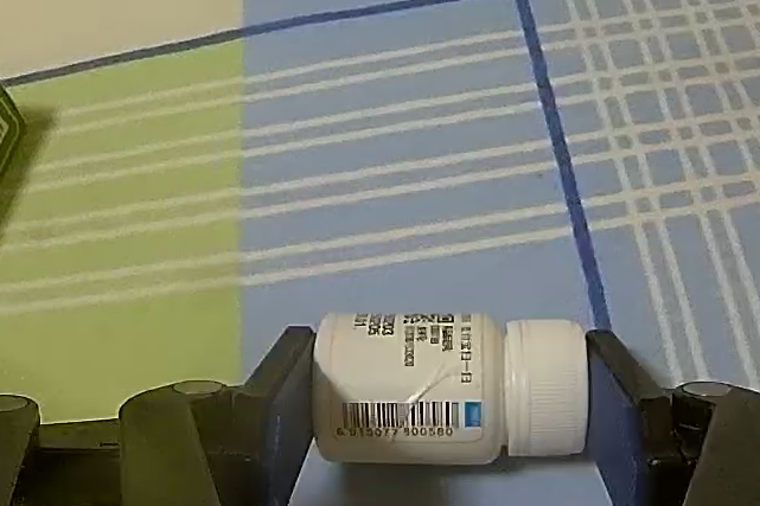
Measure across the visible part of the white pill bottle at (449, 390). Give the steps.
Physical size ≈ 2.4 cm
Endpoints: (449, 314), (449, 463)
Size in pixels = 463 − 314 = 149 px
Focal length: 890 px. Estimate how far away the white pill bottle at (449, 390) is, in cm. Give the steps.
Depth = focal length × physical size / size in pixels = 890 × 2.4 / 149 = 14.3 cm
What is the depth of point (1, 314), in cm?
19.3
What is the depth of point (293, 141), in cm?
21.4
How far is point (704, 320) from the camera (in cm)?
17.6
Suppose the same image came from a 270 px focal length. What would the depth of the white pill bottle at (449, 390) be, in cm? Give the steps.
Depth = focal length × physical size / size in pixels = 270 × 2.4 / 149 = 4.3 cm
